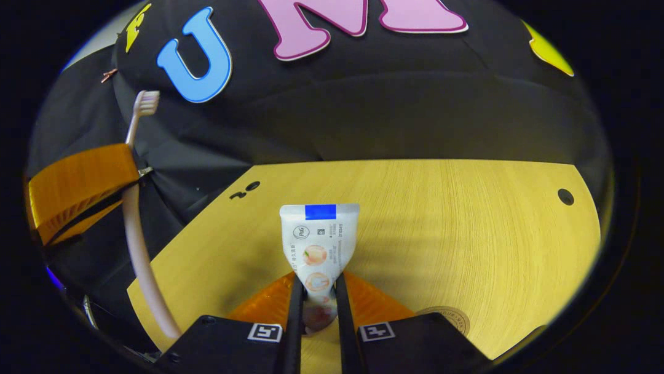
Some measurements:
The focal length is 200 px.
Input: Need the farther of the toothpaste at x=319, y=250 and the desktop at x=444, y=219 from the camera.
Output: The desktop is further.
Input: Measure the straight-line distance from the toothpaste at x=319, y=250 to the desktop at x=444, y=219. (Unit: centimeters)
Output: I get 23.8 centimeters.
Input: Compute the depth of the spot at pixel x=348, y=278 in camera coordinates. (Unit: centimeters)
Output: About 12.8 centimeters.
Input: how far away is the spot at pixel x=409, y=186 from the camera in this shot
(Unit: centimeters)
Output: 36.6 centimeters.
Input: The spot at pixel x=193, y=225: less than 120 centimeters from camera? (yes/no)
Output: Yes
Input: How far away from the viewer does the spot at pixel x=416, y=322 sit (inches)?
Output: It's about 2.5 inches away.
